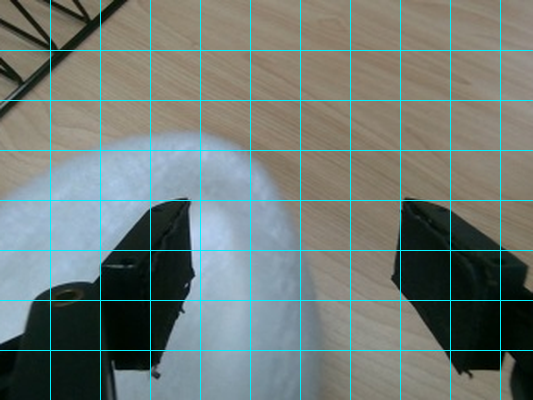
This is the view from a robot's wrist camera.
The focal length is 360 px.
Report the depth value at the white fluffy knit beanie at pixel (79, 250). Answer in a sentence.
Looking through the camera, the white fluffy knit beanie at pixel (79, 250) is about 18.2 cm away.

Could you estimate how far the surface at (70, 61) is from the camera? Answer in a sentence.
The distance from the camera to the surface at (70, 61) is 23.4 cm.

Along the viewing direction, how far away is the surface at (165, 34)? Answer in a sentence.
From the viewpoint of this photo, the surface at (165, 34) is 24.7 cm away.

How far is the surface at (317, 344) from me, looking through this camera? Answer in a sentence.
The image puts the surface at (317, 344) at a depth of 17.5 cm.

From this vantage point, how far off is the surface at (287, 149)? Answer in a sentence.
In camera coordinates, the surface at (287, 149) has a depth of 21.7 cm.

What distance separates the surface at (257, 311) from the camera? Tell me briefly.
The surface at (257, 311) is at a depth of 17.8 cm.

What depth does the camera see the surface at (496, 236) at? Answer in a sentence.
The surface at (496, 236) appears at a camera distance of 20.4 cm.

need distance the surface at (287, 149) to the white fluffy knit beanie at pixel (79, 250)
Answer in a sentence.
The surface at (287, 149) and the white fluffy knit beanie at pixel (79, 250) are 12.6 cm apart.

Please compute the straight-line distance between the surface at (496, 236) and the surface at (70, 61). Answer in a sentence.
The surface at (70, 61) lies at a distance from the surface at (496, 236) of about 28.2 cm.

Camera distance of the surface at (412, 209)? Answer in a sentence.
The image puts the surface at (412, 209) at a depth of 9.3 cm.

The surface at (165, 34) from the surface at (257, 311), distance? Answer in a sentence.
The vector from the surface at (165, 34) to the surface at (257, 311) has a length of 19.3 cm.

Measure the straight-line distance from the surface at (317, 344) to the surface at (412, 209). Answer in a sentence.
From the surface at (317, 344) to the surface at (412, 209) it is 10.7 cm.

